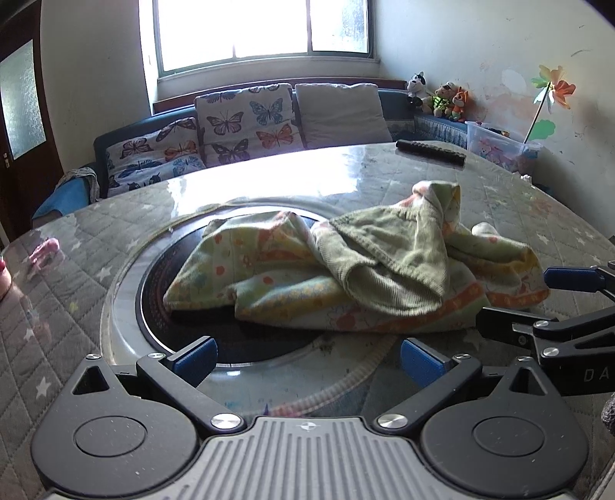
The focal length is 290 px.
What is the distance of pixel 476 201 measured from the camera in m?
0.385

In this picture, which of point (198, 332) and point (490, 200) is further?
point (490, 200)

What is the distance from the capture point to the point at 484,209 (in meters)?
0.365

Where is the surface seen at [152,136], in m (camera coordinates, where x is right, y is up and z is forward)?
(-0.943, 0.794, 1.379)

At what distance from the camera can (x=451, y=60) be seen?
4.861 feet

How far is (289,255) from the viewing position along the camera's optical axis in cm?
24.6

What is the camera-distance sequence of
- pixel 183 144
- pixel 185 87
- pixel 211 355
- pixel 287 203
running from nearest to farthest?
pixel 211 355 < pixel 287 203 < pixel 183 144 < pixel 185 87

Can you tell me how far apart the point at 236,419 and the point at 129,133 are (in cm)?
193.6

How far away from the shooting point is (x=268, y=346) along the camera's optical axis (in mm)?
205

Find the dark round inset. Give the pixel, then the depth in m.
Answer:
(186,332), 0.217 m

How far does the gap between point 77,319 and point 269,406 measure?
0.752ft

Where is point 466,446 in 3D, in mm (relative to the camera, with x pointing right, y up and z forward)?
(33, -38, 46)

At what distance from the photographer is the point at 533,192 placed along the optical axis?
433mm

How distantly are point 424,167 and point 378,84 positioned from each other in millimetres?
2126

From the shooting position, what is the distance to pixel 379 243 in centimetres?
21.9

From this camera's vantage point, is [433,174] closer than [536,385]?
No

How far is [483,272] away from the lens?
192mm

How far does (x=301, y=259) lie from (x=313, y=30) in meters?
2.865
